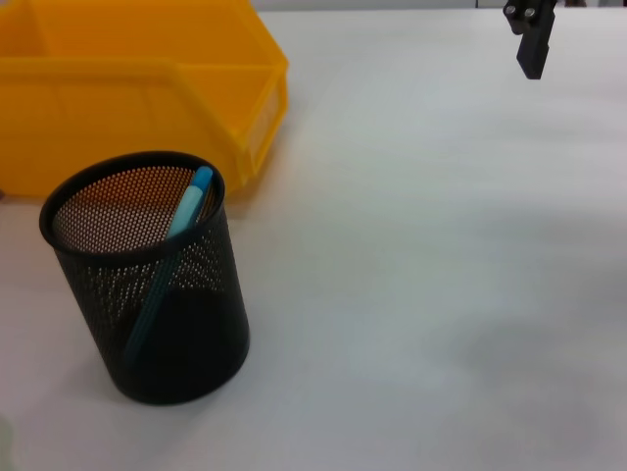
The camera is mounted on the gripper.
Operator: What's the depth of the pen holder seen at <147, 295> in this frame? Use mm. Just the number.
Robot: 261
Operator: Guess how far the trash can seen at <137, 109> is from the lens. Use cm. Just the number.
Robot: 38
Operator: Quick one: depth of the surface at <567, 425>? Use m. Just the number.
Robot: 0.28
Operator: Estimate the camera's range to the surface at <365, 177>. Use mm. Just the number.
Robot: 454
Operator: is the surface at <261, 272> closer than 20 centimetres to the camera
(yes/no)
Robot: no
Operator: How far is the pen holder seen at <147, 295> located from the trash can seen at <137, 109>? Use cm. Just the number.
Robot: 16
